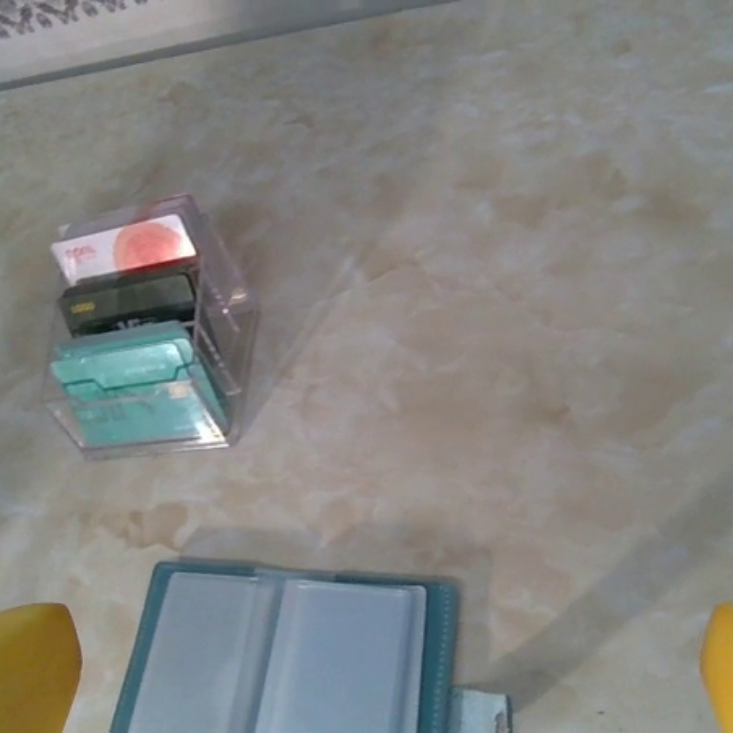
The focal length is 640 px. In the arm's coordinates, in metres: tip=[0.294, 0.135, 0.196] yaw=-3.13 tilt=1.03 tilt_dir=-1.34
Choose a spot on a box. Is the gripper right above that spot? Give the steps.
Box: pixel (145, 325)
Spot straight below the gripper: (552, 719)
Offset right in the image ~ -0.182 m
Offset up in the image ~ 0.192 m
Image right, in the arm's axes = (cos(yaw), sin(yaw)) = (cos(-3.13), sin(-3.13)) = (-1.000, -0.012)
Image up, in the arm's axes = (-sin(yaw), cos(yaw)) = (0.012, -1.000)
Move = offset right * image right + offset up * image up = -0.182 * (-1.000, -0.012) + 0.192 * (0.012, -1.000) = (0.184, -0.190) m
Goal = tip + move = (0.294, 0.135) + (0.184, -0.190) = (0.478, -0.055) m
Length of the move = sqrt(0.184**2 + (-0.190)**2) = 0.264 m
Lined up (within 0.02 m)? 0.264 >= 0.02, so no
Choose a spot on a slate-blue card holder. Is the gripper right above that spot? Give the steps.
Slate-blue card holder: pixel (273, 665)
Spot straight below the gripper: (552, 719)
Offset right in the image ~ -0.118 m
Offset up in the image ~ 0.025 m
Image right, in the arm's axes = (cos(yaw), sin(yaw)) = (cos(-3.13), sin(-3.13)) = (-1.000, -0.012)
Image up, in the arm's axes = (-sin(yaw), cos(yaw)) = (0.012, -1.000)
Move = offset right * image right + offset up * image up = -0.118 * (-1.000, -0.012) + 0.025 * (0.012, -1.000) = (0.118, -0.024) m
Goal = tip + move = (0.294, 0.135) + (0.118, -0.024) = (0.412, 0.111) m
Length of the move = sqrt(0.118**2 + (-0.024)**2) = 0.120 m
Lined up (within 0.02 m)? 0.120 >= 0.02, so no
